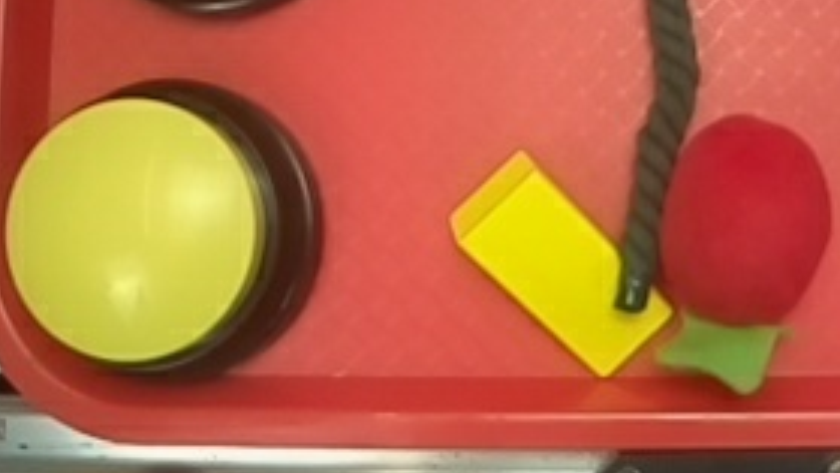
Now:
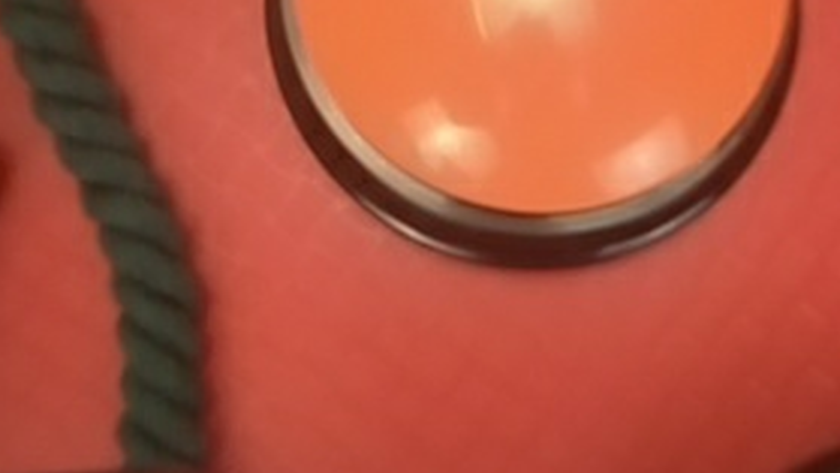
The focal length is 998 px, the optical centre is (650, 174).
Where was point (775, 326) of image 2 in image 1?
out of view
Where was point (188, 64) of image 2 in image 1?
out of view
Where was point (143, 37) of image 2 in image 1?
out of view
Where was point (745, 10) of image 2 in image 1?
out of view
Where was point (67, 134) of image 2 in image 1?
out of view
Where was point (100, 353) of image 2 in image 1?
out of view
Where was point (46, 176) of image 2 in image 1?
out of view
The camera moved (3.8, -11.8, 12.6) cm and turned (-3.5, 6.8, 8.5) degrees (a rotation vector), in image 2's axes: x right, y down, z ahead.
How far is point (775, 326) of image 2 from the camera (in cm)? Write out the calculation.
In image 1: out of view, so can't triangulate
Depth by eye ≈ 17.7 cm
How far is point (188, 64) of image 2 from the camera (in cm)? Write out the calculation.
In image 1: out of view, so can't triangulate
Depth by eye ≈ 16.4 cm
